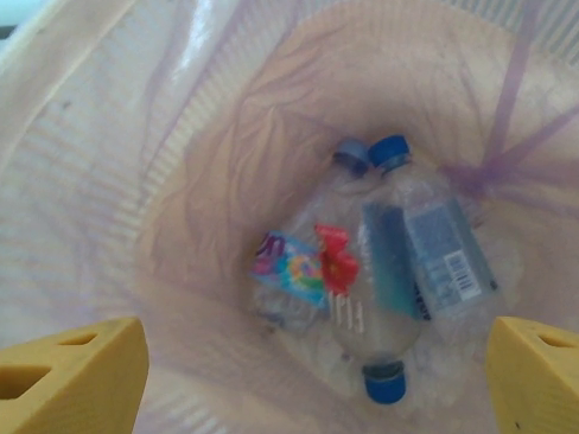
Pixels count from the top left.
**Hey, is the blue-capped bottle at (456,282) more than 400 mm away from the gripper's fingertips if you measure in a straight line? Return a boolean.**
False

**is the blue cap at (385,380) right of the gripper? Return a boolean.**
True

